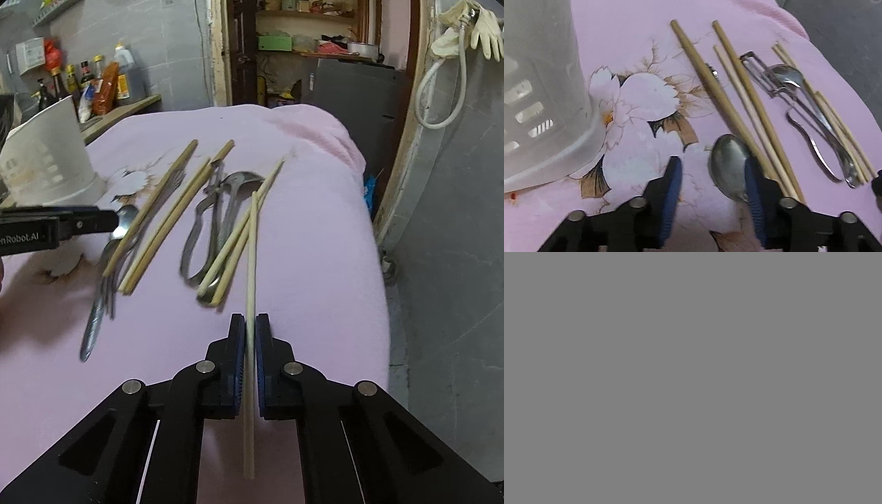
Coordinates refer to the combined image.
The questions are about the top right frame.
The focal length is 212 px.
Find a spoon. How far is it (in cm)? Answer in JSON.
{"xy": [727, 165], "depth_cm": 12.8}
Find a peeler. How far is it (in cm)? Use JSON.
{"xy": [765, 79], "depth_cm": 19.9}
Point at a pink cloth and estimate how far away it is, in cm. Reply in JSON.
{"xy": [627, 21], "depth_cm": 21.5}
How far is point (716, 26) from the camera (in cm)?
24.0
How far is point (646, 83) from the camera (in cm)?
16.8
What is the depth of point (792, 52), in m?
0.246
